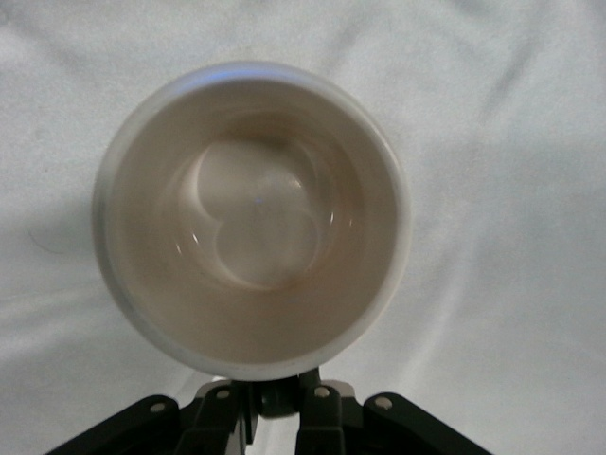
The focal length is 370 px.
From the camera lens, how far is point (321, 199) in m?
0.190

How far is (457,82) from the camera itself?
7.33 inches

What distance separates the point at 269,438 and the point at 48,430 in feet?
0.430

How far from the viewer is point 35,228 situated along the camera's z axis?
0.192 metres

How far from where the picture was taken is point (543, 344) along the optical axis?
0.722 ft

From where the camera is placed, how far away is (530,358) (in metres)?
0.222

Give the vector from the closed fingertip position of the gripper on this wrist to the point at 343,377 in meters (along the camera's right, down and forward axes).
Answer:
(0.033, 0.029, 0.054)

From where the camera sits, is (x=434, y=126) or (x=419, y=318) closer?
(x=434, y=126)

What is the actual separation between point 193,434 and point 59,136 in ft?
0.541

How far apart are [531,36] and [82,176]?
24.0 centimetres

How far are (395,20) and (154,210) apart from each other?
5.75 inches

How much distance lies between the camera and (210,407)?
11.1 cm

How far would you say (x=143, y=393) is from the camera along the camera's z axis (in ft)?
0.702

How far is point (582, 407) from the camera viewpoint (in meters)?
0.231

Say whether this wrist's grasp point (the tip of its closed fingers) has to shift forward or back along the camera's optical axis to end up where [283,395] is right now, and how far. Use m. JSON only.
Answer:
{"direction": "back", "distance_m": 0.033}

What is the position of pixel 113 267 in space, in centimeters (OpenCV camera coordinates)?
(-7.1, 1.4, 13.4)

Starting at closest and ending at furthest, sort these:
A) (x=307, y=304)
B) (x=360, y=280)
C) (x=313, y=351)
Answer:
(x=313, y=351)
(x=307, y=304)
(x=360, y=280)

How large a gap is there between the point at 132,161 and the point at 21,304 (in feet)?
0.436

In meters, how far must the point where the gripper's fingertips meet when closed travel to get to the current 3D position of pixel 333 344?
0.029

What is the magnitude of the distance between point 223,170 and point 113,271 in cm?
7.1

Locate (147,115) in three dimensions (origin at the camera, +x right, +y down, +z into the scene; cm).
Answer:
(-7.6, -5.5, 17.5)

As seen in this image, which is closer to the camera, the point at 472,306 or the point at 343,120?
the point at 343,120

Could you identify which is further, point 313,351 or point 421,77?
point 421,77

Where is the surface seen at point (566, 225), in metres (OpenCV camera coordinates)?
(0.148, -0.002, 0.205)

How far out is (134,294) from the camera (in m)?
0.133

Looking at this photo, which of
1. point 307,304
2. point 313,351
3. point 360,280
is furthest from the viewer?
point 360,280

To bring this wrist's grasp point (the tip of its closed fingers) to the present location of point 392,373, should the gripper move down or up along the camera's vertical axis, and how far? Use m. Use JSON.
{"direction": "down", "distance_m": 0.027}
